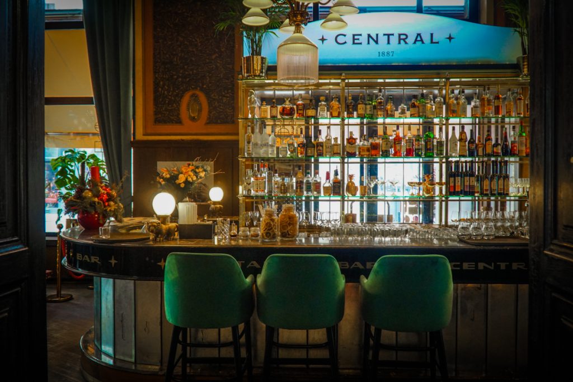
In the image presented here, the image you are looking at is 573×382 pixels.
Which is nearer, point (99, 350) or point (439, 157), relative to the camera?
point (99, 350)

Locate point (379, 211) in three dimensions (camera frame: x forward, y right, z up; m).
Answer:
(4.89, 1.06, -0.23)

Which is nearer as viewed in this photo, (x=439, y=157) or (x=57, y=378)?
(x=57, y=378)

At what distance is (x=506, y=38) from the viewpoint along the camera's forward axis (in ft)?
15.7

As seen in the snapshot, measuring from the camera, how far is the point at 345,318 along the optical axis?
120 inches

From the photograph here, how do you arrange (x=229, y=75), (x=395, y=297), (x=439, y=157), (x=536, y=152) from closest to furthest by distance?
1. (x=536, y=152)
2. (x=395, y=297)
3. (x=439, y=157)
4. (x=229, y=75)

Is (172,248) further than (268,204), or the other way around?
(268,204)

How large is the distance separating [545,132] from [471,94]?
3662 millimetres

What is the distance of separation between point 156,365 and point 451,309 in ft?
6.58

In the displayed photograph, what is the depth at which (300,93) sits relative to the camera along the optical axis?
15.9 feet

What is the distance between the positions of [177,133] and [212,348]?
3171 millimetres

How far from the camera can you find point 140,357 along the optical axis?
3041mm

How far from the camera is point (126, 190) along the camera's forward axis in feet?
18.4

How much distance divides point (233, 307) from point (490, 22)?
4789 millimetres

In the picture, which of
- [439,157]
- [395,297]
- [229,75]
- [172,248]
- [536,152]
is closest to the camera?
[536,152]

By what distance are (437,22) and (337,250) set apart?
3280 mm

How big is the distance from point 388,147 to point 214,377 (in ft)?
8.72

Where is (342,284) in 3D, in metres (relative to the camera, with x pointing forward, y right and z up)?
(2.39, 0.31, -0.52)

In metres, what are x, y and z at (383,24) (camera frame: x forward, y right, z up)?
(4.84, 1.08, 1.87)

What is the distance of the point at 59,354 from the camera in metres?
3.67

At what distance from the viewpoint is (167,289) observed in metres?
2.41

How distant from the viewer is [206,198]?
215 inches

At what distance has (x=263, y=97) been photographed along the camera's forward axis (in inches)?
193
